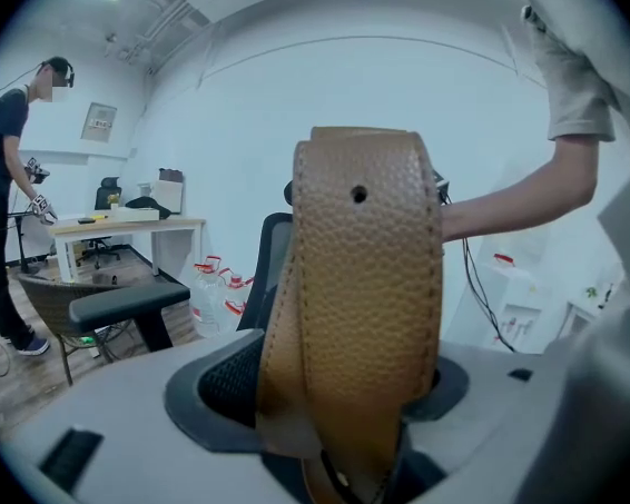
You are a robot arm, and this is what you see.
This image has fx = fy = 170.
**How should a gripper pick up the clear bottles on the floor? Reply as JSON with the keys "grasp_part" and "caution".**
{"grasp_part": "the red handle at the top", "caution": "lift slowly and keep upright, as a bottle may be heavy if full"}

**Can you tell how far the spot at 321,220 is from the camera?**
Approximately 6.4 centimeters

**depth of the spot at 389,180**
Approximately 6.1 centimeters

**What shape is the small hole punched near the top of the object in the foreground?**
Round

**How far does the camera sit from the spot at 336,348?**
Approximately 6.5 centimeters

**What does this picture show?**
A close-up of a folded brown strap with stitched edges in front of the camera, in a white-walled room with a desk, chairs, clear plastic bottles, a person standing at the left and another person's arm at the right.

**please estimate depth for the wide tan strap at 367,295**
Approximately 6.3 centimeters

